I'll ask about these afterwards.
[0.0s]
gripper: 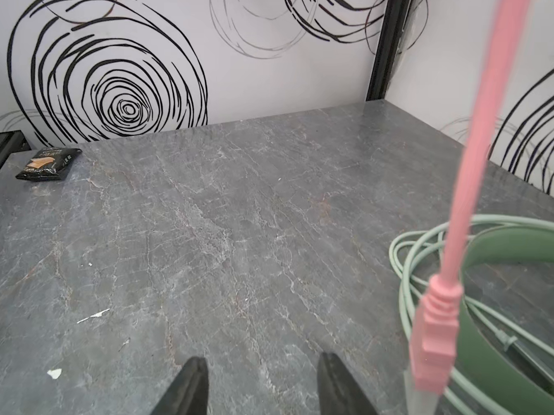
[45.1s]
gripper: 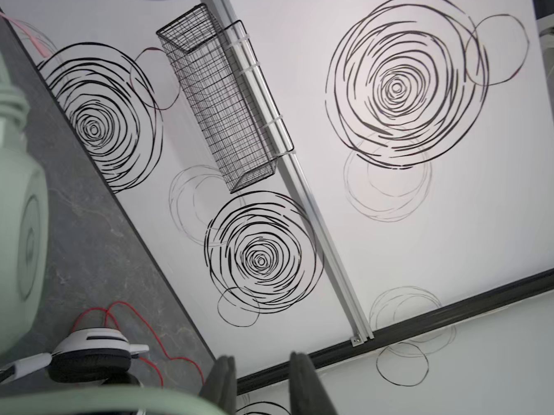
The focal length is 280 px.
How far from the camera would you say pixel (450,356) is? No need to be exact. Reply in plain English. The depth is 67 centimeters.
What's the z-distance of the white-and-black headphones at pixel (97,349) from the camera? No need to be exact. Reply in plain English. Somewhere near 35 centimeters.
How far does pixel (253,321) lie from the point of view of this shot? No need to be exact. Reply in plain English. Close to 78 centimeters.
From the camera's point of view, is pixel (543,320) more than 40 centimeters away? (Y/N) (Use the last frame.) Y.
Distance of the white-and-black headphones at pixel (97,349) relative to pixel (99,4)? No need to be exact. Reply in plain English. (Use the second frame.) My estimate is 64 centimeters.
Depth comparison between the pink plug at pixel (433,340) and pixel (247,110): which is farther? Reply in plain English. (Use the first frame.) My answer is pixel (247,110).
